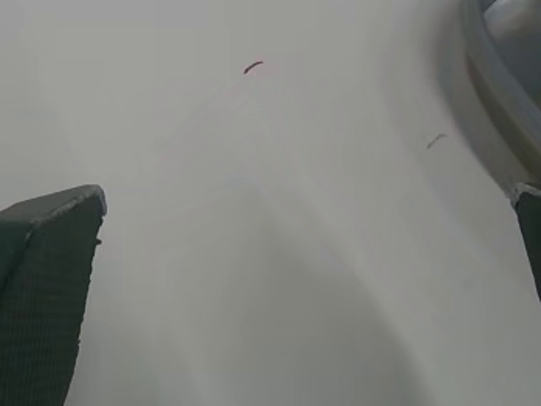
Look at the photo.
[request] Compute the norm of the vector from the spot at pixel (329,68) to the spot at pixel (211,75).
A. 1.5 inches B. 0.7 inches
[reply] A
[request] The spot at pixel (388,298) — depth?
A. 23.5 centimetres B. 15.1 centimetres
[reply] B
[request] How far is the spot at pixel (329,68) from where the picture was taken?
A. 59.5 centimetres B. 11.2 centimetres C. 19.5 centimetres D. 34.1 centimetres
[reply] C
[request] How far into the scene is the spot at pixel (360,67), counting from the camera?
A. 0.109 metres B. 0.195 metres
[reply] B
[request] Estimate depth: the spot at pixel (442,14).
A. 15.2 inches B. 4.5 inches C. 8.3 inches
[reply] C
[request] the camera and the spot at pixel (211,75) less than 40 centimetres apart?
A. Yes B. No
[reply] A
